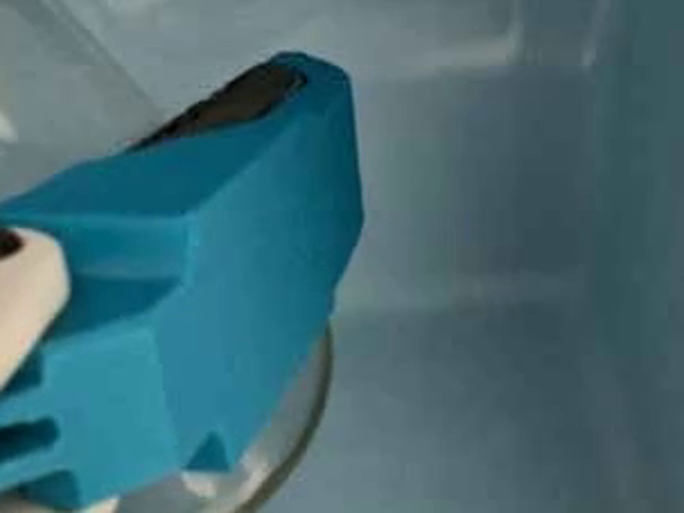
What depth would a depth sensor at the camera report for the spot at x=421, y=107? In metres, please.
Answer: Seen from the camera, the spot at x=421, y=107 lies at a depth of 0.266 m.
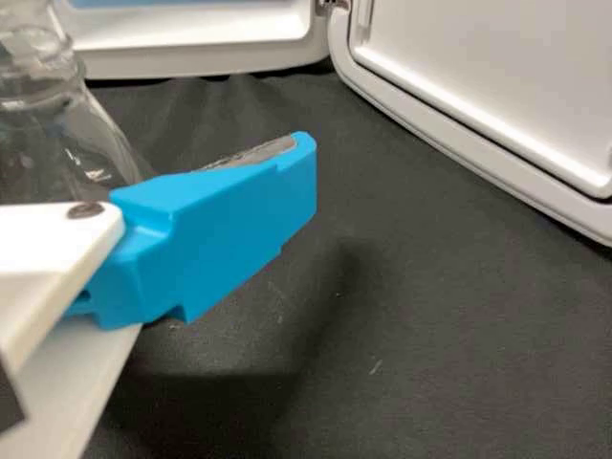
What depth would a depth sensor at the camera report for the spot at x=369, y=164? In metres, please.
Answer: Seen from the camera, the spot at x=369, y=164 lies at a depth of 0.281 m.
